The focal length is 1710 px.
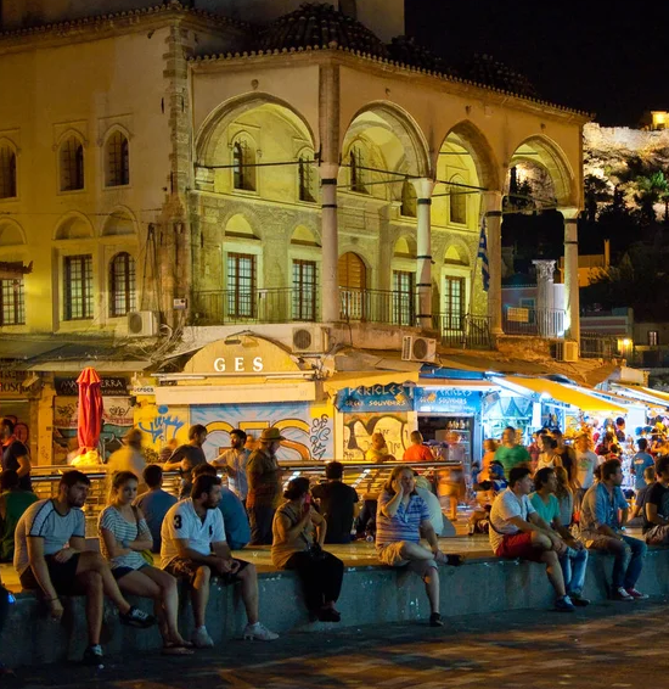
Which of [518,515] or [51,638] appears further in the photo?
[518,515]

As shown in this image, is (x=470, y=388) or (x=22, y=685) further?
(x=470, y=388)

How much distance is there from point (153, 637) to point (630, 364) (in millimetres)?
58378

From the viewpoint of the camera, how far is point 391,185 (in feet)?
120

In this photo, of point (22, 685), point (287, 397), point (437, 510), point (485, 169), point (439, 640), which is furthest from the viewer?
point (485, 169)

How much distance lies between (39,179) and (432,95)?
7.74 meters

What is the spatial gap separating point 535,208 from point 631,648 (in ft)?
84.0

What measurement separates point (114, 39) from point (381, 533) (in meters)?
19.2

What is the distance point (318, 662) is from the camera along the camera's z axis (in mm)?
12138

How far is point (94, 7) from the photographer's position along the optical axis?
108ft

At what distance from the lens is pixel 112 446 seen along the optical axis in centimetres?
3036

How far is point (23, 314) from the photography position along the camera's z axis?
3329 cm

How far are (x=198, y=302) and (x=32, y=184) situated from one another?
14.5 ft

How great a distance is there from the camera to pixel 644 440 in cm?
2615

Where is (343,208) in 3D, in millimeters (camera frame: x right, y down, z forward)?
(187, -2780, 34972)

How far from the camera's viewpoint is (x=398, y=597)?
14.6 metres

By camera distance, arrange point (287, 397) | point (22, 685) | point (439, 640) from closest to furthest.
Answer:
point (22, 685) < point (439, 640) < point (287, 397)

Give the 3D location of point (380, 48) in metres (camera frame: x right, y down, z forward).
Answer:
(0.85, -5.49, 31.63)

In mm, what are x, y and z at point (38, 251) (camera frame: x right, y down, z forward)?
(-5707, -1793, 32888)

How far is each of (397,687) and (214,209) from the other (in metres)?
21.4

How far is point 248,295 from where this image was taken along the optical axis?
3257 cm

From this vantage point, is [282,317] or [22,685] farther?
[282,317]

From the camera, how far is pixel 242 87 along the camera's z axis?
101 ft
